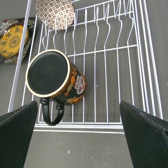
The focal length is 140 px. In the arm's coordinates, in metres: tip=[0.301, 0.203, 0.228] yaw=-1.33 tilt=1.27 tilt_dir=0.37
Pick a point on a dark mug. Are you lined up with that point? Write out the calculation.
Dark mug: at (55, 79)
Spot straight below the gripper: (109, 122)
Gap right in the image: about -0.077 m
Gap up in the image: about 0.071 m
Image right, in the arm's axes = (cos(yaw), sin(yaw)) = (cos(-1.33), sin(-1.33)) = (0.238, -0.971)
Image up, in the arm's axes = (-sin(yaw), cos(yaw)) = (0.971, 0.238)
Move = gap right * image right + gap up * image up = -0.077 * (0.238, -0.971) + 0.071 * (0.971, 0.238) = (0.051, 0.092) m
New position = tip + move = (0.301, 0.203) + (0.051, 0.092) = (0.352, 0.295) m
Distance to move = sqrt(0.051^2 + 0.092^2) = 0.105 m
Lined up (within 0.02 m)? 0.105 >= 0.02, so no
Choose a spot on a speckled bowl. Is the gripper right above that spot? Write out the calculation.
Speckled bowl: at (55, 12)
Spot straight below the gripper: (109, 122)
Gap right in the image: about -0.131 m
Gap up in the image: about 0.323 m
Image right, in the arm's axes = (cos(yaw), sin(yaw)) = (cos(-1.33), sin(-1.33)) = (0.238, -0.971)
Image up, in the arm's axes = (-sin(yaw), cos(yaw)) = (0.971, 0.238)
Move = gap right * image right + gap up * image up = -0.131 * (0.238, -0.971) + 0.323 * (0.971, 0.238) = (0.282, 0.204) m
New position = tip + move = (0.301, 0.203) + (0.282, 0.204) = (0.583, 0.407) m
Distance to move = sqrt(0.282^2 + 0.204^2) = 0.348 m
Lined up (within 0.02 m)? 0.348 >= 0.02, so no
